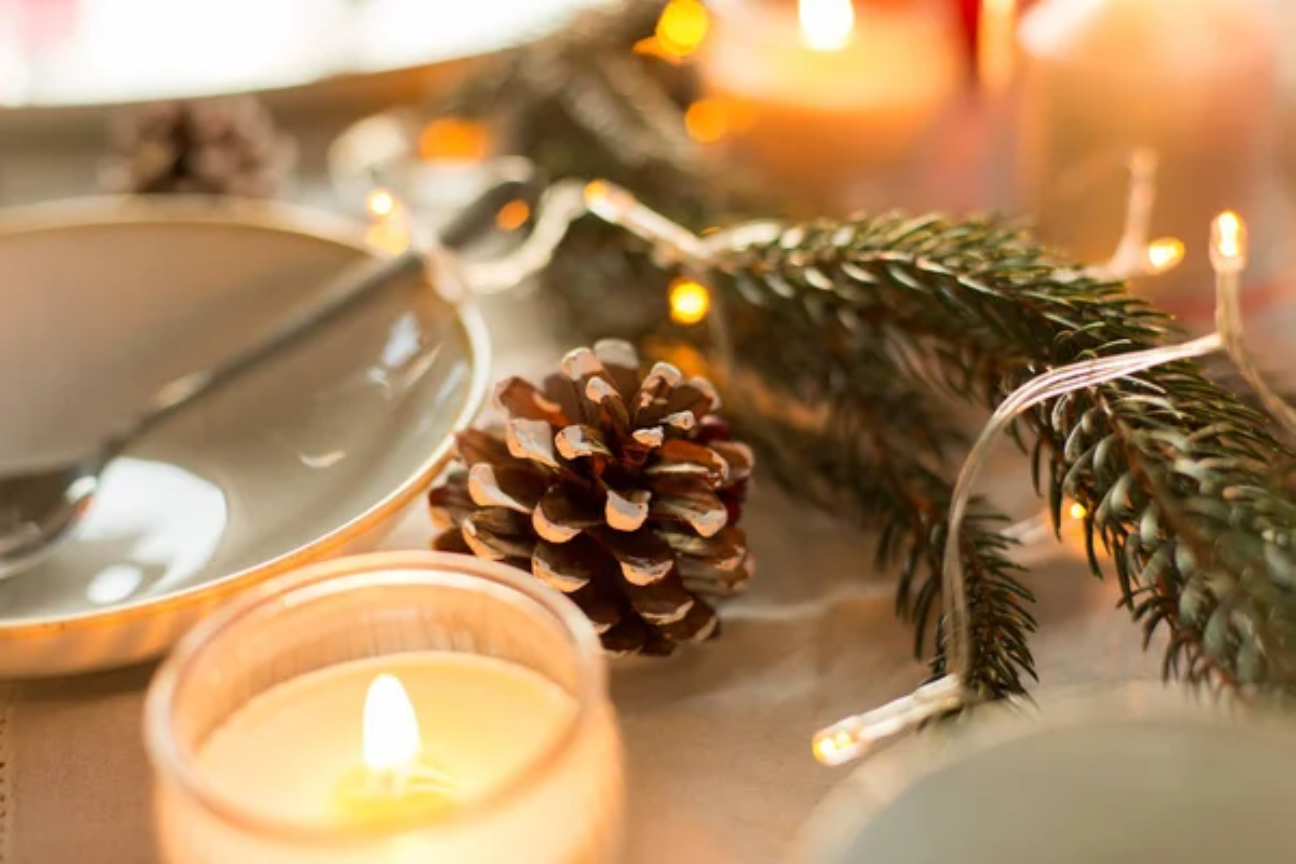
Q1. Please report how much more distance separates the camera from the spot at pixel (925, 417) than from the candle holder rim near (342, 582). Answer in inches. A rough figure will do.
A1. Around 4 inches deeper.

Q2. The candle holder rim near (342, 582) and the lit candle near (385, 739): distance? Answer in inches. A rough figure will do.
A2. It comes to 1 inch.

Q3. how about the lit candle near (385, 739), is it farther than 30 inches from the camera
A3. no

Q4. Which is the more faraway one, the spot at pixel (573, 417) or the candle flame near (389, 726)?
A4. The farther one is the spot at pixel (573, 417).

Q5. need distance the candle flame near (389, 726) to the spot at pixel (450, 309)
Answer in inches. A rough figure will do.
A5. I'd say 5 inches.

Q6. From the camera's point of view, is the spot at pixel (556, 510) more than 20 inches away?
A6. no

